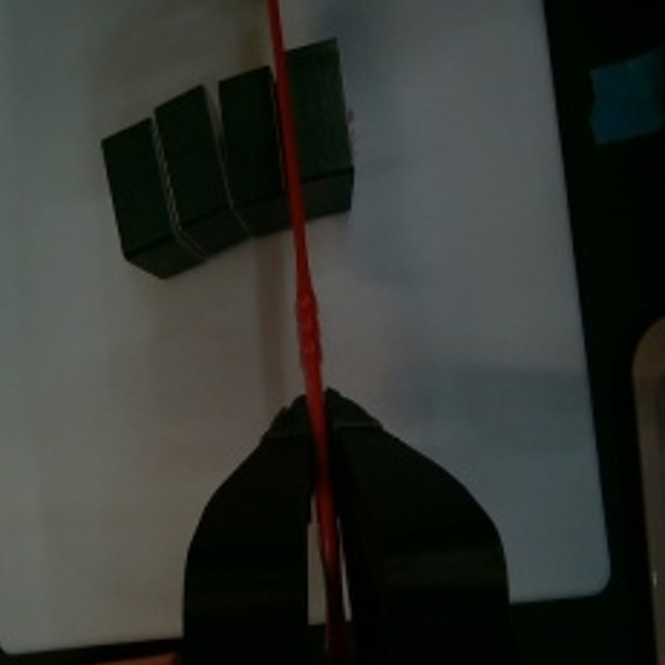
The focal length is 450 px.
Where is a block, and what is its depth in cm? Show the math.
Position in the image: (151, 243)
Edge pixels: (115, 214), (166, 195)
Size in the image = √((166 - 115)² + (214 - 195)²) = 54 px
Real size ≈ 1.9 cm
Distance from the camera = focal length × real size / size in the image = 450 × 1.9 / 54 = 15.8 cm
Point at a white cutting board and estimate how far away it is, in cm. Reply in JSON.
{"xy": [116, 401], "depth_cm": 19.9}
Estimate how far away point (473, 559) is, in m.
0.071
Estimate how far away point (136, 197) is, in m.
0.156
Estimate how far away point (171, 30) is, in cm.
19.3
